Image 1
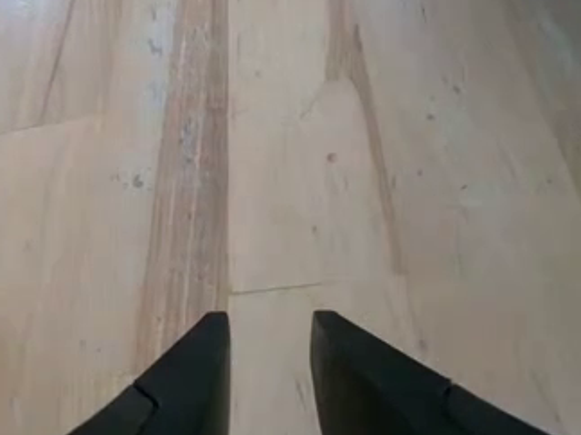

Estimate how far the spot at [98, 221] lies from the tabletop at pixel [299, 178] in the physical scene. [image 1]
approximately 65 millimetres
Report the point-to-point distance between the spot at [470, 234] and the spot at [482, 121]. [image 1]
approximately 40 millimetres
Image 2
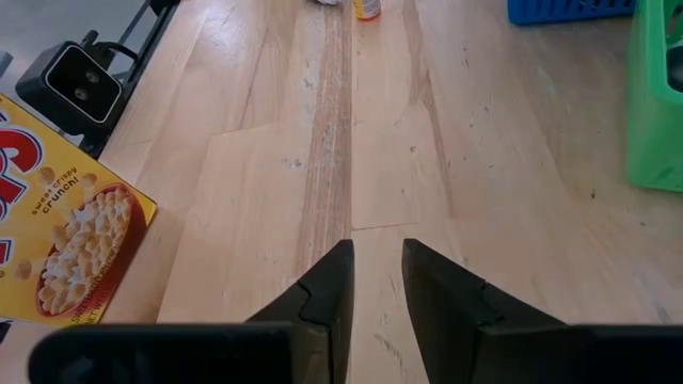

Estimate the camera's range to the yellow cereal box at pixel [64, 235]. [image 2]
approximately 150 millimetres
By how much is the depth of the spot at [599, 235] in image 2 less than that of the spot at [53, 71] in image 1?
97 millimetres
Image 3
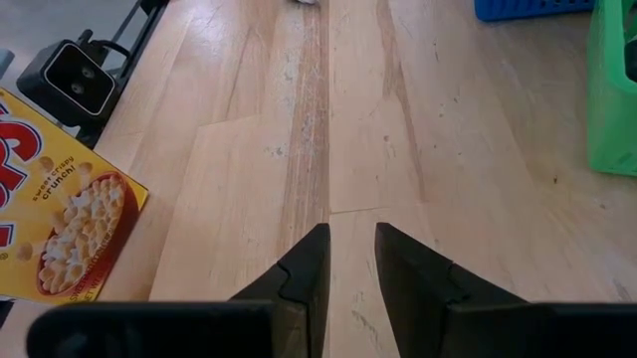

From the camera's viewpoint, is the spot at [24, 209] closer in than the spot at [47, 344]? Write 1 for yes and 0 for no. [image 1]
0
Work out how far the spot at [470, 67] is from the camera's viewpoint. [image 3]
approximately 190 millimetres
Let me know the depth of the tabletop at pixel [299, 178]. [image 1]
approximately 179 millimetres
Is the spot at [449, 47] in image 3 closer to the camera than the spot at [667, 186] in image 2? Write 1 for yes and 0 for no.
0
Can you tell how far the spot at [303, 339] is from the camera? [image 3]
approximately 52 millimetres
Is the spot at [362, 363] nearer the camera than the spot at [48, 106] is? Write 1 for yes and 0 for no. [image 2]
1
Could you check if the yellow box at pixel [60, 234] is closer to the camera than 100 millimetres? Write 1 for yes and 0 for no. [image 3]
0
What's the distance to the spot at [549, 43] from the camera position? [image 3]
approximately 184 millimetres
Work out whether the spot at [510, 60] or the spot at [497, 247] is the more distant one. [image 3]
the spot at [510, 60]
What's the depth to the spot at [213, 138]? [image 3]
approximately 214 millimetres
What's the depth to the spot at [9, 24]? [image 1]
approximately 254 millimetres
